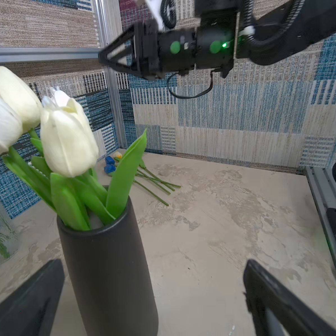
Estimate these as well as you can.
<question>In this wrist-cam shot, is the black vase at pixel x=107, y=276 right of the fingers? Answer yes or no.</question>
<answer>no</answer>
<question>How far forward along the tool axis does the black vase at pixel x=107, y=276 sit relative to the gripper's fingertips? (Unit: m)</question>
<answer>0.051</answer>
